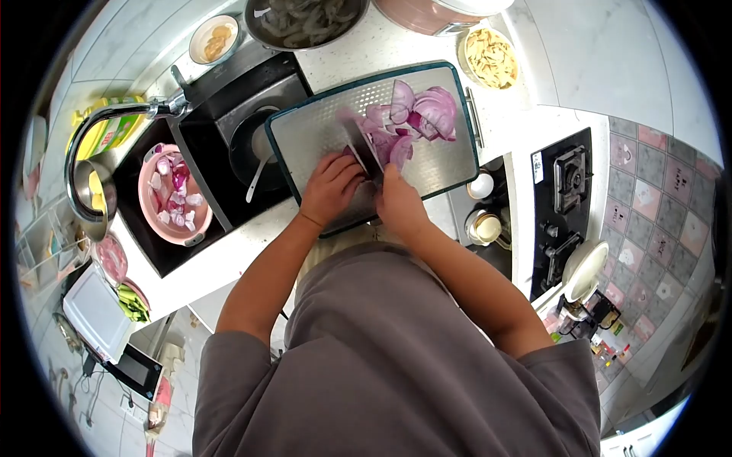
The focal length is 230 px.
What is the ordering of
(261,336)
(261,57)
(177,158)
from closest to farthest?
1. (261,336)
2. (261,57)
3. (177,158)

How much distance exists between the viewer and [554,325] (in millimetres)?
957

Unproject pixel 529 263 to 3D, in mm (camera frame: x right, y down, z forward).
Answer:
(605, 133, 760)

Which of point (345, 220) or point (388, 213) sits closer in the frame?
point (388, 213)

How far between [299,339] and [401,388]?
19.0 centimetres

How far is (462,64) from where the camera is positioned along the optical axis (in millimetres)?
396

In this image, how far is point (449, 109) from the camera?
1.380ft

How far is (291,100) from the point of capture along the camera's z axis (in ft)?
1.890

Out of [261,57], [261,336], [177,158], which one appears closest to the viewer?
[261,336]

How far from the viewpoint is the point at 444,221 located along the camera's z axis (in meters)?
1.459

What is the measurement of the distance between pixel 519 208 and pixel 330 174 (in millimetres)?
580

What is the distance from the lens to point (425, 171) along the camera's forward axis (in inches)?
57.00

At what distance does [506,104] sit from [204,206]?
878mm

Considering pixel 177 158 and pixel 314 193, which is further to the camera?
pixel 177 158

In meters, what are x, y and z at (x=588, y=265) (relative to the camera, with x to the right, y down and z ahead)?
(0.844, 0.142, 0.619)

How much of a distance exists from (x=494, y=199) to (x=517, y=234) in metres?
0.684

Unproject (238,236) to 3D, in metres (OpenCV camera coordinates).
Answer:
(-0.323, 0.017, 0.494)

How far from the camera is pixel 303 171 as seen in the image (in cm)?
44.5

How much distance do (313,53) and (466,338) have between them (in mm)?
539

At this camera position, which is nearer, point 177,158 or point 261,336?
point 261,336

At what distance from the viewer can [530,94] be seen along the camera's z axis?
0.417 meters

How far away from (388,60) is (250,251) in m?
0.534

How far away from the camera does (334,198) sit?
15.82 inches
